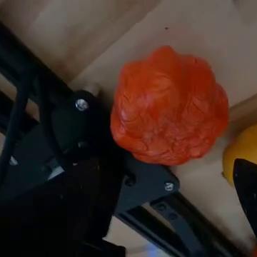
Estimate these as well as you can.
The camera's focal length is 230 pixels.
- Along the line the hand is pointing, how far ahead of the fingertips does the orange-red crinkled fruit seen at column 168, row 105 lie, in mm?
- around 23mm
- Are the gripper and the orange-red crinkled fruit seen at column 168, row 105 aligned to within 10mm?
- no
